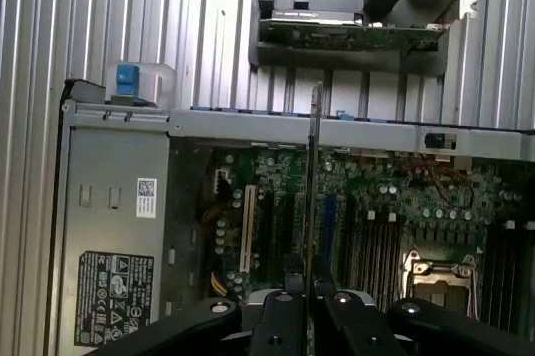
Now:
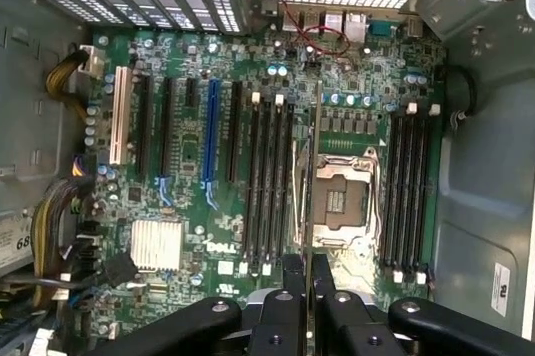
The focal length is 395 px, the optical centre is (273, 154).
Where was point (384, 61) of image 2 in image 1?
[481, 178]
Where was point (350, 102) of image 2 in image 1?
[452, 216]
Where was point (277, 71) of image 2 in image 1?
[388, 189]
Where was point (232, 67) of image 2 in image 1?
[345, 183]
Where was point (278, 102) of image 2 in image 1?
[391, 220]
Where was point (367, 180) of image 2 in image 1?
[467, 285]
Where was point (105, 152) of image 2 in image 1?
[232, 259]
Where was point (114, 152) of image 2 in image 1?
[243, 262]
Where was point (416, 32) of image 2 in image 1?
hidden
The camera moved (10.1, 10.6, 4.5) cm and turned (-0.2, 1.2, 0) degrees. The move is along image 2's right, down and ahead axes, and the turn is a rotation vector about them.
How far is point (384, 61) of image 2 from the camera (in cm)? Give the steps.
In image 1: (481, 178)
Lens distortion: small
With the camera's turn undone = (481, 178) rotated by (0.2, -1.2, 0) degrees = (471, 176)
Parallax in y = 176 - 61 = 115 px
Pixels from centre = 176 - 154 = 22 px
Depth = (focal length * move down - pixels from centre * move ahead) / parallax = (395 * 10.6 - 22 * 4.5) / 115 = (4187 - 99) / 115 = 4088 / 115 = 35.5 cm
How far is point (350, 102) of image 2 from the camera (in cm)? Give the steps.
In image 1: (452, 216)
Lens distortion: small
With the camera's turn undone = (452, 216) rotated by (0.2, -1.2, 0) degrees = (442, 214)
Parallax in y = 214 - 102 = 112 px
Pixels from centre = 214 - 154 = 60 px
Depth = (focal length * move down - pixels from centre * move ahead) / parallax = (395 * 10.6 - 60 * 4.5) / 112 = (4187 - 270) / 112 = 3917 / 112 = 35.0 cm
